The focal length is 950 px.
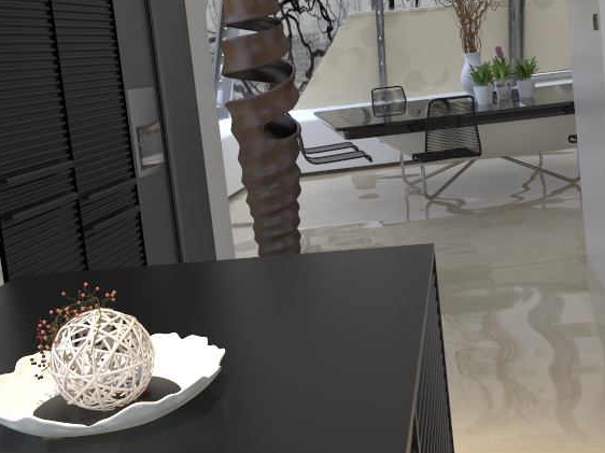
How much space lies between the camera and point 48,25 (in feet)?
11.7

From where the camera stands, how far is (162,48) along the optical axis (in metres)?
4.73

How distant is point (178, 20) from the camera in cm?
500

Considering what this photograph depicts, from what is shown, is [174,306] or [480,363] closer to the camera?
[174,306]

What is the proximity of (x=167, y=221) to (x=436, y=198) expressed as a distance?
154 inches

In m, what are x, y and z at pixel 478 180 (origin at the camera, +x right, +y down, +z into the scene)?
(1.65, -0.43, 8.89)

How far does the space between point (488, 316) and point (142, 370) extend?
11.2ft

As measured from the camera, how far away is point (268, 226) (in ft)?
20.4

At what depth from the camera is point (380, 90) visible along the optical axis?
35.9ft

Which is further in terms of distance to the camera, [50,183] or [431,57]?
[431,57]

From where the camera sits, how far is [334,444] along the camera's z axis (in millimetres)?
1129

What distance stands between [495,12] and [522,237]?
16.9 ft

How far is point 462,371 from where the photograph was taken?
12.6 feet

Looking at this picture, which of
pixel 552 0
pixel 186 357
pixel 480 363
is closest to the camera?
pixel 186 357

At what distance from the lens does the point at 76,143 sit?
3731 mm

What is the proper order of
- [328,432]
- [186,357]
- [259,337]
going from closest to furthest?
[328,432] → [186,357] → [259,337]

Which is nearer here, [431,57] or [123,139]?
[123,139]

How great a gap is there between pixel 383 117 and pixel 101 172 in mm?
4049

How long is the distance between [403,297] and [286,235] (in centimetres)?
451

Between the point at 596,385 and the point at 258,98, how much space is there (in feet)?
10.3

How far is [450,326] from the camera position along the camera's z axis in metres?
4.45

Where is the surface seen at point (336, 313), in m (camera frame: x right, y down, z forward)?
(0.06, 0.15, 1.69)

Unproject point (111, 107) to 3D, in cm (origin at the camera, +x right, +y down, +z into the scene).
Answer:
(-82, -51, 408)
